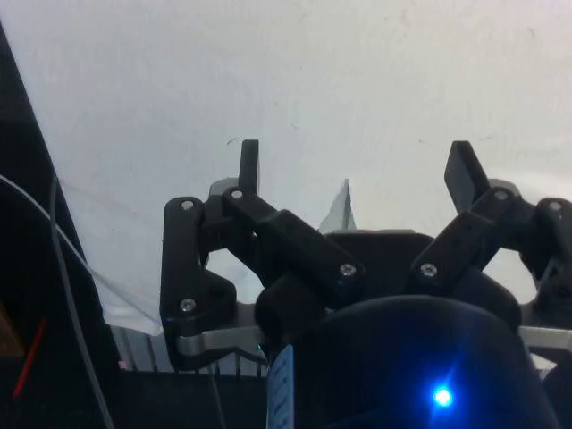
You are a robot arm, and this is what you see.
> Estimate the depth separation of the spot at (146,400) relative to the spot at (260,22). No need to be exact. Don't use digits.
sixty-two centimetres
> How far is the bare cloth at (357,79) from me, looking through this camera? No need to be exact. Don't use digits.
fifty-nine centimetres
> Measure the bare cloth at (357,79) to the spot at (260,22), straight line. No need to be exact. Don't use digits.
twelve centimetres
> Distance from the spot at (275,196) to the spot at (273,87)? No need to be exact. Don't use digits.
sixteen centimetres
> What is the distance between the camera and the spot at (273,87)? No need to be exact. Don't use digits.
sixty centimetres
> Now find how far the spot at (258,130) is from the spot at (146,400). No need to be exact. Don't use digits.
seventy-six centimetres
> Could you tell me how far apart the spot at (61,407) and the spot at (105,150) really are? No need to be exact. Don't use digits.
seventy-five centimetres
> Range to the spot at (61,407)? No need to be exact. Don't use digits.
one hundred eighteen centimetres
